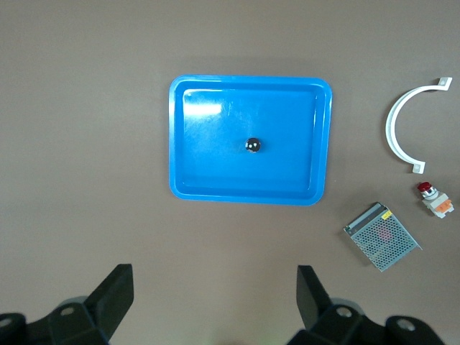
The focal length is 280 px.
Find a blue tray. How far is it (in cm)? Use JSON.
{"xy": [218, 111], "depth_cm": 60.5}
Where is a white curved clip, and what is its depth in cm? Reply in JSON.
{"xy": [443, 85], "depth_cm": 55.3}
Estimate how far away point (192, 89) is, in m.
0.599
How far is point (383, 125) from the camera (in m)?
0.592
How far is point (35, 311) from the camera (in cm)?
72.1
